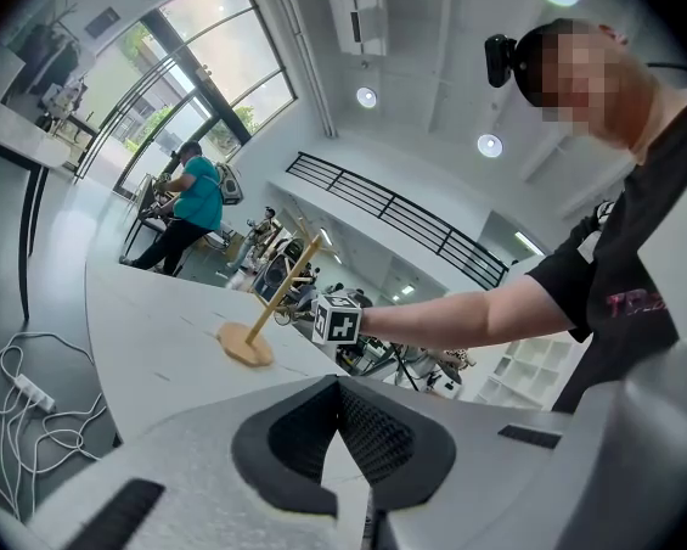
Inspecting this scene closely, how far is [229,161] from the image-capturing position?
339.3 centimetres

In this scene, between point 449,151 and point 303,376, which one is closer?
point 303,376

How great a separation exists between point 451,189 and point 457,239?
1196mm

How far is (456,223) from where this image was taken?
3.63 metres

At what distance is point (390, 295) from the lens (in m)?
4.87

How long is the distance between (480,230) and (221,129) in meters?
5.95

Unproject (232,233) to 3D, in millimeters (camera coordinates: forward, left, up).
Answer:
(4005, 2678, 1050)

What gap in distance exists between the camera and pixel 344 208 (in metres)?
4.22

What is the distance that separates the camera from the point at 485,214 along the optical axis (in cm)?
347.5

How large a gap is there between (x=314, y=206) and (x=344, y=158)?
1551mm

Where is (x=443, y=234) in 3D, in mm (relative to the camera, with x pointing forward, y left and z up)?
(3708, -2168, 902)

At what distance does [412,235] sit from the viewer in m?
3.86

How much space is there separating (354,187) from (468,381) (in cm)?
446.6

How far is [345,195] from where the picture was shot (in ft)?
14.14

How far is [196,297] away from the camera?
42.8 cm

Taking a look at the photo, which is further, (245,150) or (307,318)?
(245,150)

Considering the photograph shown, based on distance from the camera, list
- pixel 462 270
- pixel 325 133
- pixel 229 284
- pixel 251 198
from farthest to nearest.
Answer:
pixel 325 133
pixel 251 198
pixel 462 270
pixel 229 284

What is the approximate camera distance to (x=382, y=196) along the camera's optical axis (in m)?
4.08

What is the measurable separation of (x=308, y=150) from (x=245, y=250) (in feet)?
11.17

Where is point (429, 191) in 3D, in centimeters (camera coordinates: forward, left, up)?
(383.1, -197.5, 192.1)

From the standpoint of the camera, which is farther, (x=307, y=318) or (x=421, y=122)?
(x=421, y=122)

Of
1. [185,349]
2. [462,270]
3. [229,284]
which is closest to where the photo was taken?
[185,349]

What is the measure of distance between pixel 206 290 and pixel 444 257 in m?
4.11
